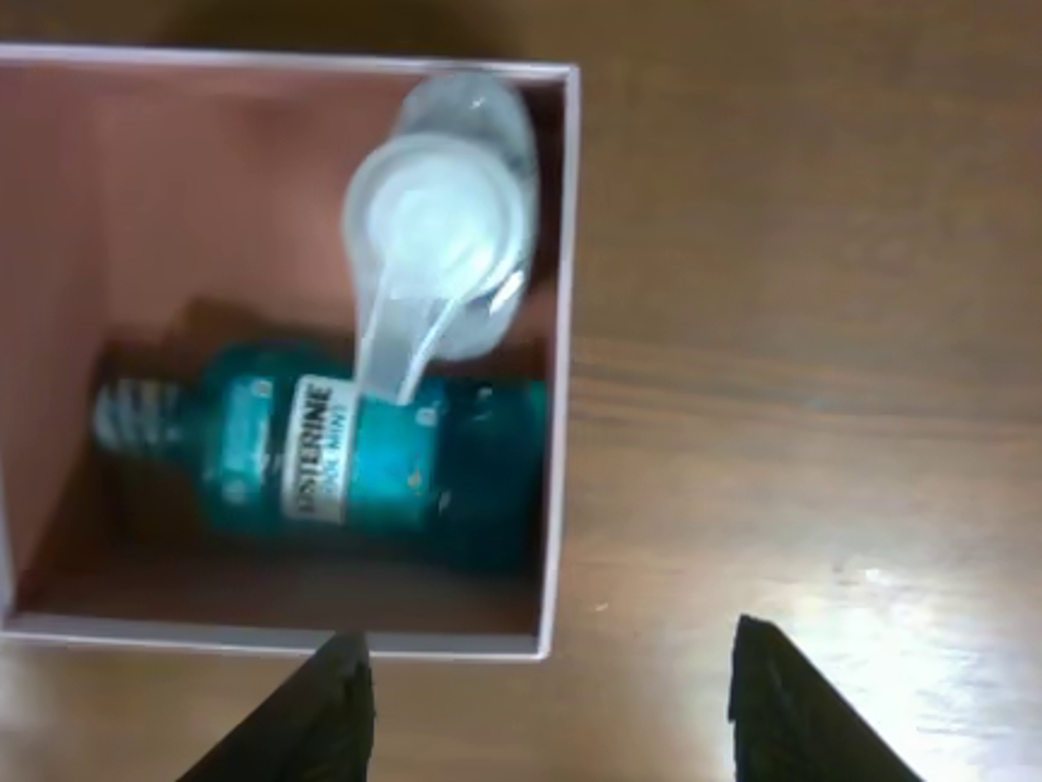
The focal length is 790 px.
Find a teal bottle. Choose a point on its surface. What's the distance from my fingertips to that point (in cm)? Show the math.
Where the fingertips would meet: pixel (522, 671), depth ~ 9.5 cm
Teal bottle: pixel (314, 459), depth ~ 30.8 cm
Forward = object depth - fingertip depth = 30.8 - 9.5 = 21.3 cm
Right of the fingertips ~ -8.2 cm
Down from the fingertips ~ -0.5 cm
Total distance = sqrt(forward**2 + right**2 + down**2) = sqrt(21.3**2 + (-8.2)**2 + (-0.5)**2) = 22.8 cm
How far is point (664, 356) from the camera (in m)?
0.337
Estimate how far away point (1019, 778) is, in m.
0.378
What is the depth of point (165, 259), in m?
0.330
